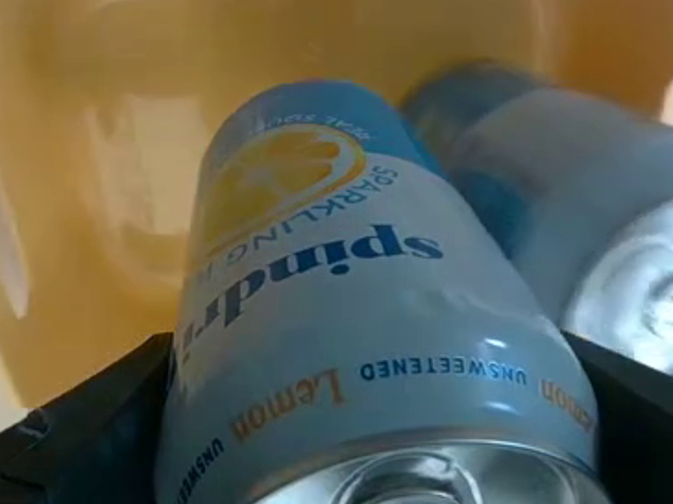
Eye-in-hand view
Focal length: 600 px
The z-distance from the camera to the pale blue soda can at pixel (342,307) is 74 mm.
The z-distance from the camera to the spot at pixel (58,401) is 76 mm.
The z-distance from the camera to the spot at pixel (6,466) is 60 mm.
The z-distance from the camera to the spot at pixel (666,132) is 135 mm.
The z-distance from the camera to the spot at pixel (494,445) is 66 mm.
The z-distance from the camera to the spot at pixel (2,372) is 151 mm.
